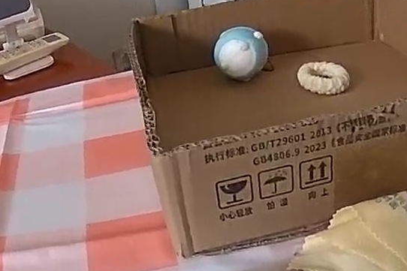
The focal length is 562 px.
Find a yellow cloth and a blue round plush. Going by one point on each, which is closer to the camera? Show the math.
Yellow cloth: at (381, 258), depth ≈ 28.6 cm
Blue round plush: at (240, 53), depth ≈ 45.4 cm
Depths: 28.6 < 45.4
Answer: yellow cloth
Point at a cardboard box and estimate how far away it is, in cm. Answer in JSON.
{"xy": [366, 168], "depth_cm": 31.8}
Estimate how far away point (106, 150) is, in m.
0.437
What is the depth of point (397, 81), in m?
0.452
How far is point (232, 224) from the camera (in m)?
0.320
